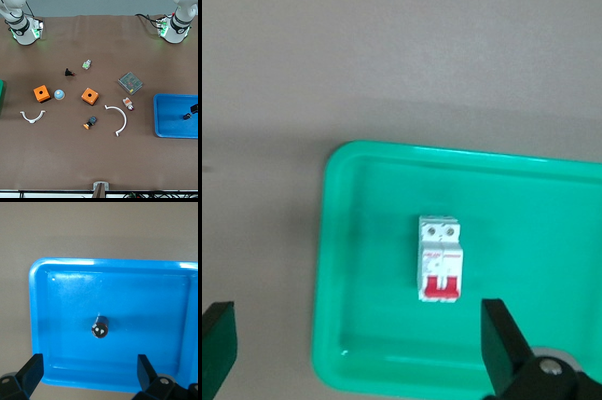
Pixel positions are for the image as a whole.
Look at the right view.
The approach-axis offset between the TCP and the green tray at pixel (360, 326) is 27cm.
